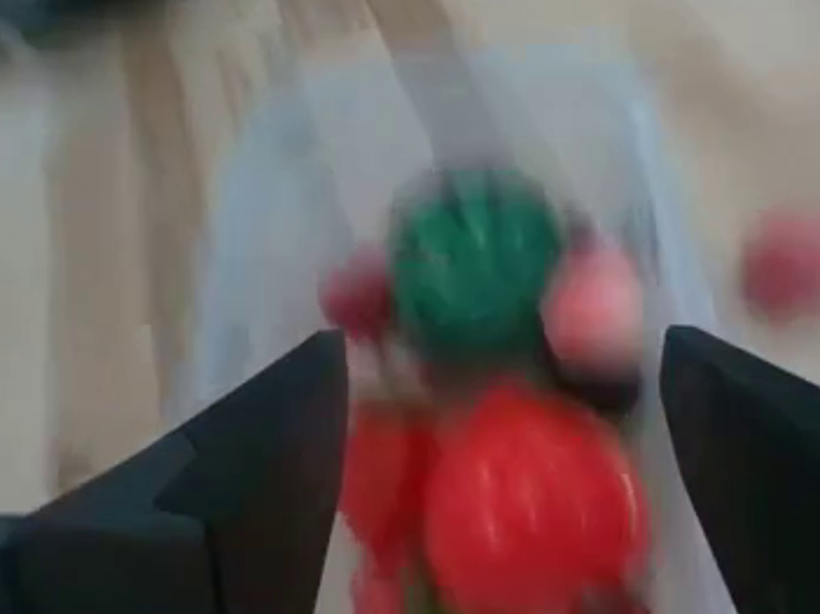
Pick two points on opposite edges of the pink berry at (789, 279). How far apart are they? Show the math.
Physical size ≈ 3.6 cm
Edge pixels: (789, 211), (789, 318)
Size in the image = 318 − 211 = 107 px
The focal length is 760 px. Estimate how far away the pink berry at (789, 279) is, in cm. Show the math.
Distance = focal length × physical size / size in the image = 760 × 3.6 / 107 = 25.6 cm
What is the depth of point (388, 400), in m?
0.234
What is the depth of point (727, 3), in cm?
34.1
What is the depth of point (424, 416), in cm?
22.3
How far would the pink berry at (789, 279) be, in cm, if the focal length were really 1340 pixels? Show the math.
Distance = focal length × physical size / size in the image = 1340 × 3.6 / 107 = 45.1 cm
